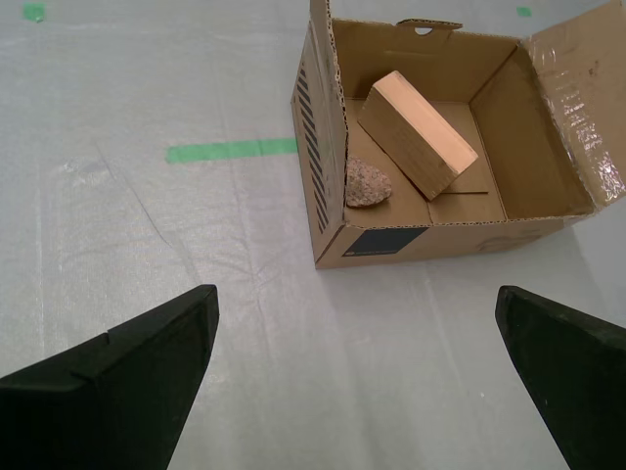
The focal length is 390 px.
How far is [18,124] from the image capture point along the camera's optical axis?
1.167 feet

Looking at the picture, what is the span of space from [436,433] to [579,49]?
37.4 centimetres

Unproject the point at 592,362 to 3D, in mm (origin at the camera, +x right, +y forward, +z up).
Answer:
(52, 73, -24)

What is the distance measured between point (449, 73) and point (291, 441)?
40.6 centimetres

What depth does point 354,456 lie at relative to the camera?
321mm

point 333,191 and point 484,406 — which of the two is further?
point 484,406

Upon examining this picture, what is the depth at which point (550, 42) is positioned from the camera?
370 millimetres

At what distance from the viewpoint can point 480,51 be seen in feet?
1.318

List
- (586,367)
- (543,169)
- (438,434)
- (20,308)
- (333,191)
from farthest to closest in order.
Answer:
(543,169) → (438,434) → (20,308) → (333,191) → (586,367)

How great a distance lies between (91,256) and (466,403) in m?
0.363

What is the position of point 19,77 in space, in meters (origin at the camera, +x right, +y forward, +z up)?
(-0.294, 0.371, 0.156)

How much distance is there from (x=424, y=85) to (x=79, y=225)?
0.387m

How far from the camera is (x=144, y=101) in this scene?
39.3cm

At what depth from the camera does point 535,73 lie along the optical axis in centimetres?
37.8

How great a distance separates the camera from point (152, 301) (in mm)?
330

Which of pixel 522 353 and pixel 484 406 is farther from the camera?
pixel 484 406

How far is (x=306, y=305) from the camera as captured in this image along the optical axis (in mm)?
357

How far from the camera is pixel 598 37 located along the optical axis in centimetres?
34.6

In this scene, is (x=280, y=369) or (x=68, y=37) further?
(x=68, y=37)

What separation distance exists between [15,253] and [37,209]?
0.042 m

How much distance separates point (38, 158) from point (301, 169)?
0.244 metres

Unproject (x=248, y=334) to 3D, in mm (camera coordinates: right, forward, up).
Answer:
(-64, 337, -83)

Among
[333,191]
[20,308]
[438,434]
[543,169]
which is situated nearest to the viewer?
[333,191]
